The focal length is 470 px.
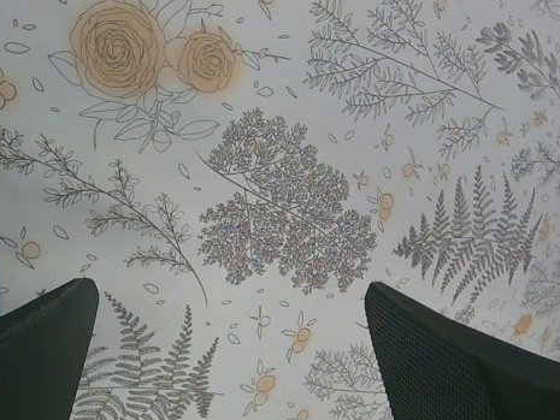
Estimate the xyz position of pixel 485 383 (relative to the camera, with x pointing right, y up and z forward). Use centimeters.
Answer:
(3.4, -2.9, 8.1)

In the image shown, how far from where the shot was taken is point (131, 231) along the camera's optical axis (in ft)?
0.70

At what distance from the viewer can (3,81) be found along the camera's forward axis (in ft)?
0.57

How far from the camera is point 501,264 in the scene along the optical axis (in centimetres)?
37.7

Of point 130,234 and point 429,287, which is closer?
point 130,234

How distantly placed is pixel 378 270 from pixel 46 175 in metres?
0.20

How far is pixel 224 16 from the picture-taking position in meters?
0.22

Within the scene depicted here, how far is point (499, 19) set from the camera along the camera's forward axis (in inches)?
12.43

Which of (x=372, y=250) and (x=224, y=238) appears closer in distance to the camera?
(x=224, y=238)

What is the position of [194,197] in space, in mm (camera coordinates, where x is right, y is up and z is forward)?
(-42, 6, 227)

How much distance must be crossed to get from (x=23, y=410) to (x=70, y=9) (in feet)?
0.50

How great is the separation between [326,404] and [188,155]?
0.19 meters

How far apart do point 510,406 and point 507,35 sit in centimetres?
30.7

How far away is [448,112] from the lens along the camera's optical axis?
0.31m

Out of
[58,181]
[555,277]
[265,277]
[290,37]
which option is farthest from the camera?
[555,277]

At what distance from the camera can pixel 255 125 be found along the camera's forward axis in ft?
0.78

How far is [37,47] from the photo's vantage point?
178 mm

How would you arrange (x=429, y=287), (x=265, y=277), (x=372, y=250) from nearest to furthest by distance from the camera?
(x=265, y=277), (x=372, y=250), (x=429, y=287)

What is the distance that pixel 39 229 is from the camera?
190 millimetres

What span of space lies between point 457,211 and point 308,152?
13.3 centimetres

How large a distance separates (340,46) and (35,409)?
8.67 inches

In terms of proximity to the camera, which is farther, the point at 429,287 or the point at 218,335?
the point at 429,287

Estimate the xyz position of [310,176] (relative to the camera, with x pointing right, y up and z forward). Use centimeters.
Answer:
(1.6, 1.8, 26.2)
